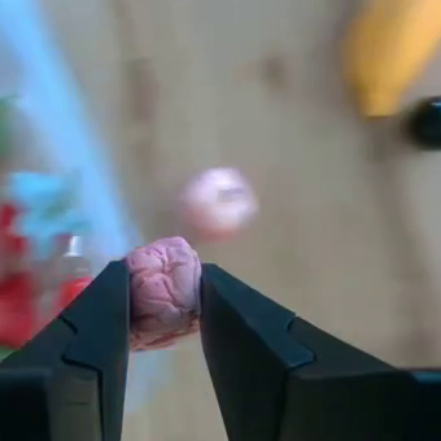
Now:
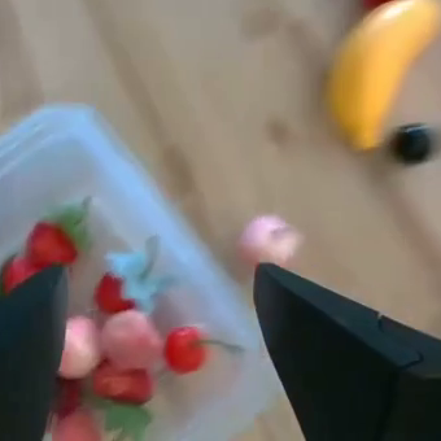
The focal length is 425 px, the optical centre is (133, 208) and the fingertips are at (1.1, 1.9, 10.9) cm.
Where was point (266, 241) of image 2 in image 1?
[212, 200]
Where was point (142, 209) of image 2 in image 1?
[65, 130]
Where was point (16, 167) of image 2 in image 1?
out of view
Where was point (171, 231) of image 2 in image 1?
[98, 165]
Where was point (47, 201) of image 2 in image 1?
out of view
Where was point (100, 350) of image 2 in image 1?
out of view
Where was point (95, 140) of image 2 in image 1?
[22, 23]
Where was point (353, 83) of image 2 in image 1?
[385, 25]
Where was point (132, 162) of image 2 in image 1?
[61, 63]
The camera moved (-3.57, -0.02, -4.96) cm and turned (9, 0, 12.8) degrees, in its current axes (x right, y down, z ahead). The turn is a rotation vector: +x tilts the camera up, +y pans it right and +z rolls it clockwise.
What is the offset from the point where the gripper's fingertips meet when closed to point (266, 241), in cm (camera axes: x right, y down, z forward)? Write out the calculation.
Same point in image 1: (212, 200)
Lens distortion: small
Without the rotation = (212, 200) rotated by (-9, 0, -12.8) degrees = (216, 249)
Parallax in x = 216 - 266 = -50 px
Pixels from centre = 216 - 133 = 83 px
Depth = (focal length * move right - pixels from centre * move ahead) / parallax = (425 * (-3.57) - 83 * (-4.96)) / (-50) = (-1517.25 - (-411.68)) / (-50) = -1105.57 / (-50) = 22.1 cm
Right of the camera = (x - centre x) * depth / focal length = (266 - 133) * 22.1 / 425 = 6.9 cm
Down from the camera = (y - centre y) * depth / focal length = (241 - 208) * 22.1 / 425 = 1.7 cm
Offset = (right, down, depth) - fingertips = (6.9, 1.7, 22.1) - (1.1, 1.9, 10.9) = (5.8, -0.2, 11.2) cm
Is that point where the fingertips would close? no
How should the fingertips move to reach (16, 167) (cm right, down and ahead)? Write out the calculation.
Same point in image 1: out of view, so can't triangulate
Depth: about 22.0 cm
Right of the camera = (x - centre x) * depth / focal length = (16 - 133) * 22.0 / 425 = -6.1 cm
Down from the camera = (y - centre y) * depth / focal length = (167 - 208) * 22.0 / 425 = -2.1 cm
Offset = (right, down, depth) - fingertips = (-6.1, -2.1, 22.0) - (1.1, 1.9, 10.9) = (-7.2, -4.0, 11.1) cm
Is that point where the fingertips would close? no
